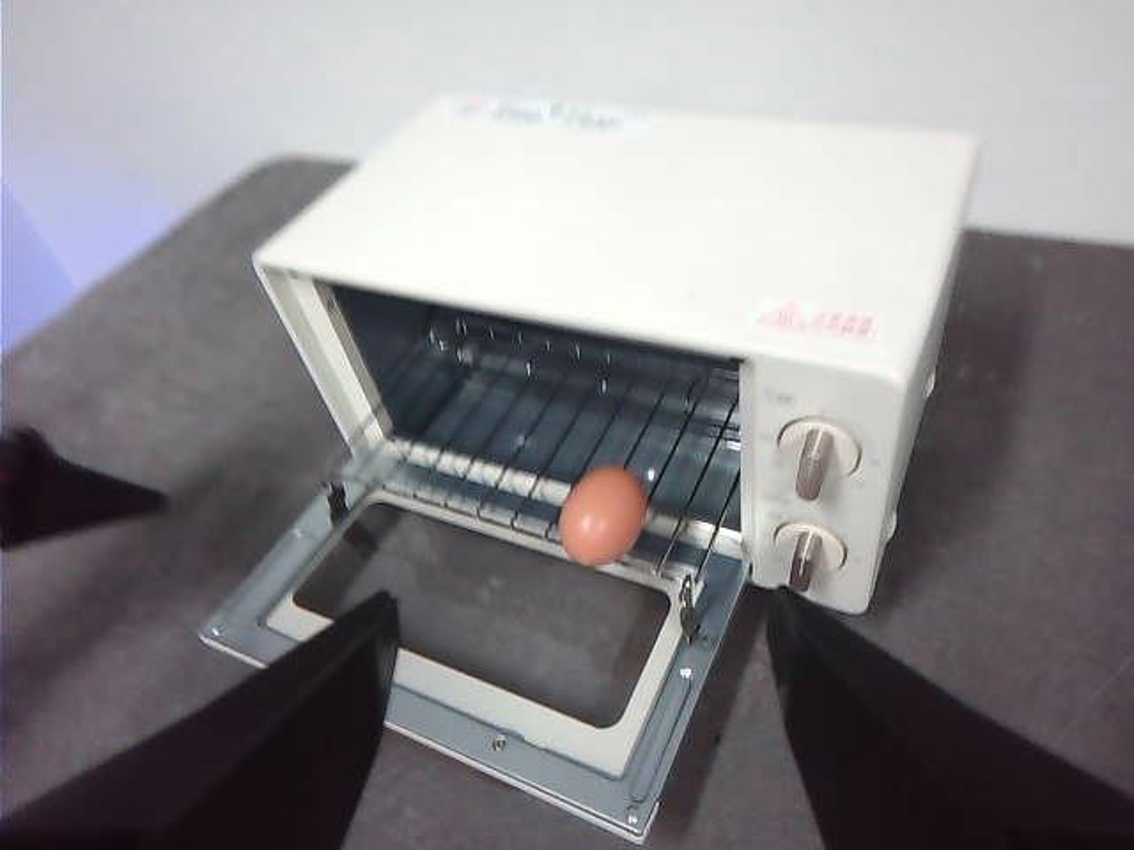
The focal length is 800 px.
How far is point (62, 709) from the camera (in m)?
0.497
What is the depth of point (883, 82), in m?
0.663
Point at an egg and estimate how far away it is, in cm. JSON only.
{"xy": [605, 509], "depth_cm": 43.3}
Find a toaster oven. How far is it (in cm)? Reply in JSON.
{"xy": [544, 293], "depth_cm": 39.3}
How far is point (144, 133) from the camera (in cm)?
105.3
